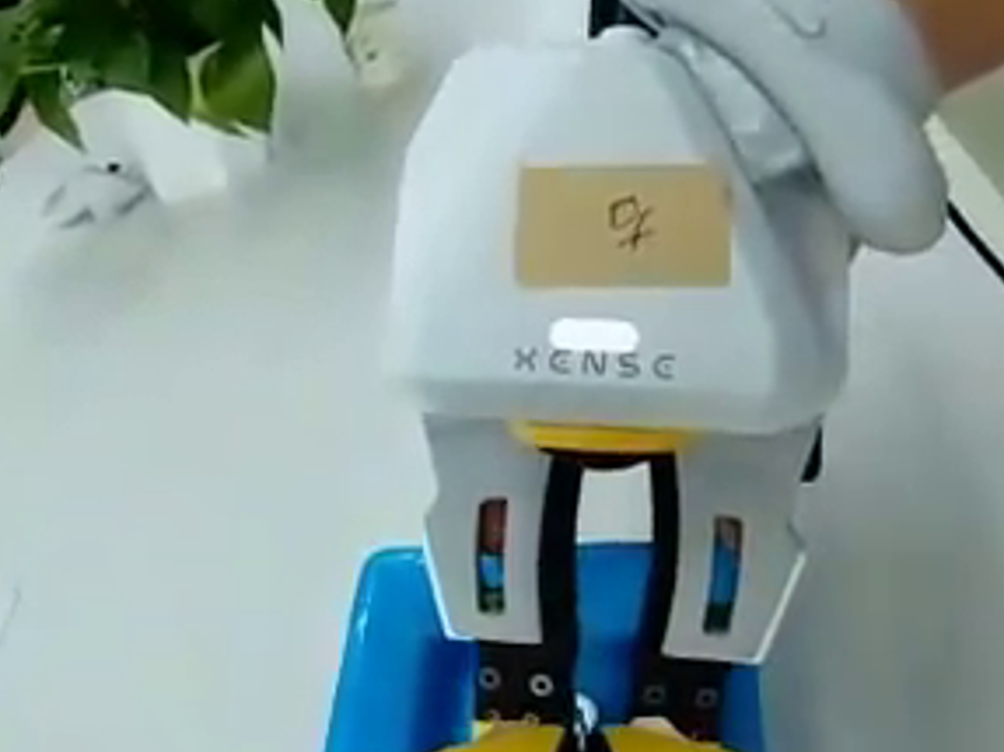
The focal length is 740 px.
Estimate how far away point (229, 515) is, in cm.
31.5
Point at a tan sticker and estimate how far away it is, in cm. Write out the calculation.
Position in the image: (624, 229)
Endpoints: (515, 225), (729, 225)
Apparent size = 729 - 515 = 214 px
Real size ≈ 2.6 cm
Depth = focal length * real size / apparent size = 740 * 2.6 / 214 = 9.0 cm
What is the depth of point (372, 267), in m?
0.45
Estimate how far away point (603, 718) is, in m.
0.23
